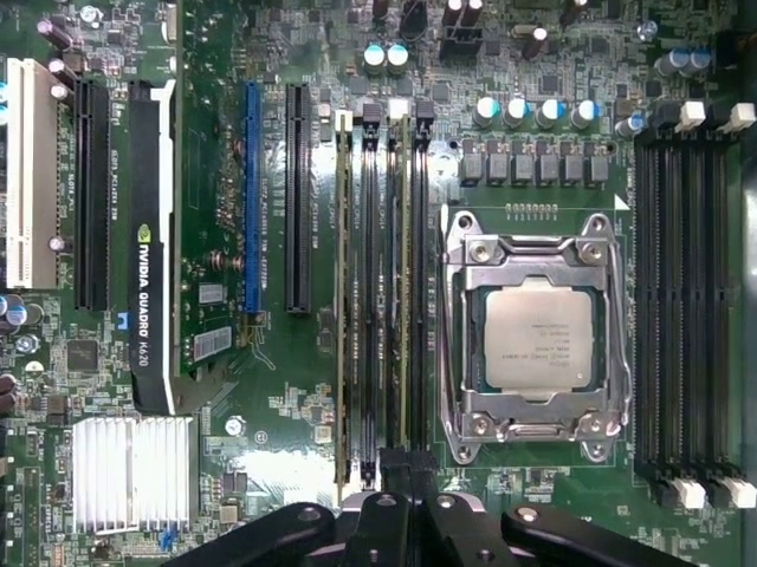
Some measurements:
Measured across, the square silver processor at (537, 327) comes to 0.044m.
